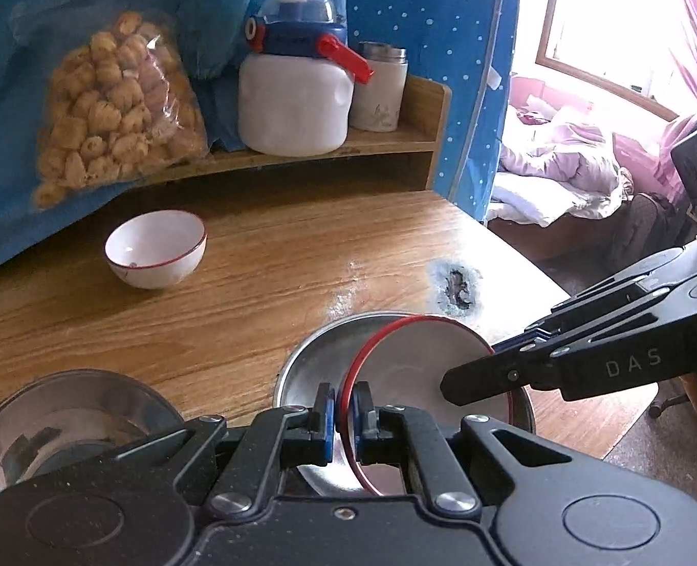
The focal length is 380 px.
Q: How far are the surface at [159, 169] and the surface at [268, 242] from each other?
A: 4.9 in
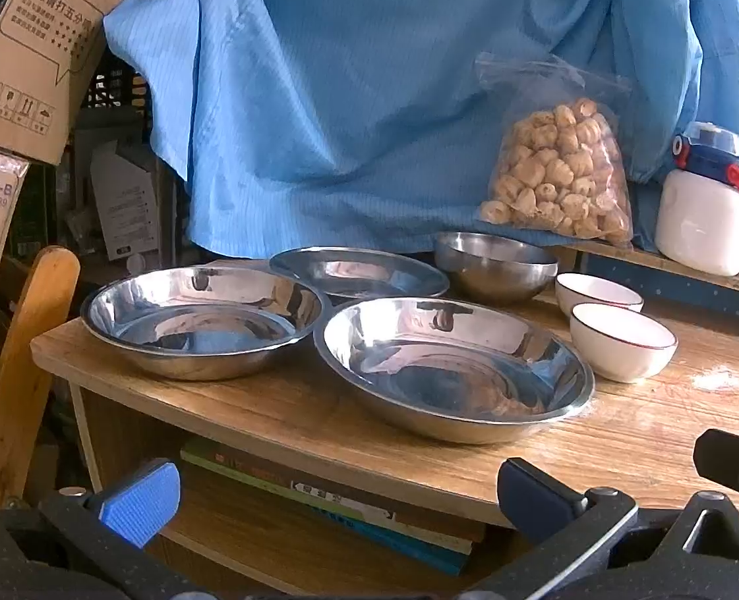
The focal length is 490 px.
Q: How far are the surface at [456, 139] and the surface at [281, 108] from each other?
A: 8.8 in
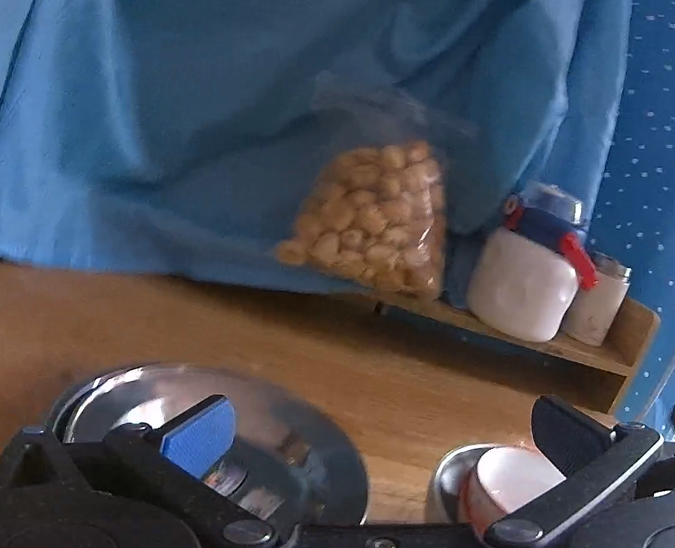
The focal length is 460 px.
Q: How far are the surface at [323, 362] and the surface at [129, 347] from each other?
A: 7.0 in
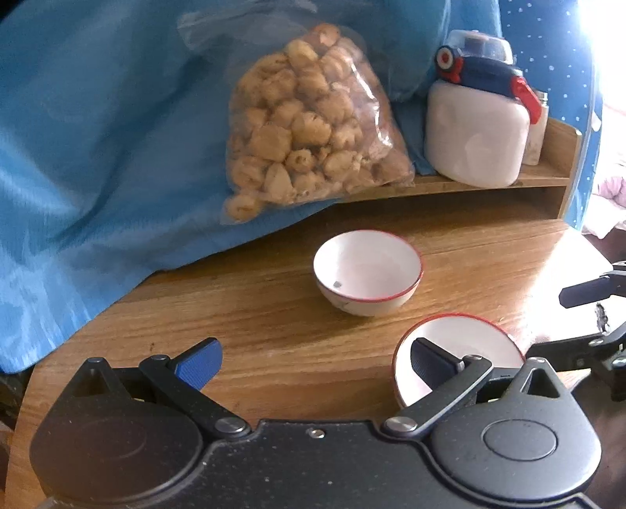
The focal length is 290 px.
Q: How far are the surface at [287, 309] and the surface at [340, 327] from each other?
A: 1.9 in
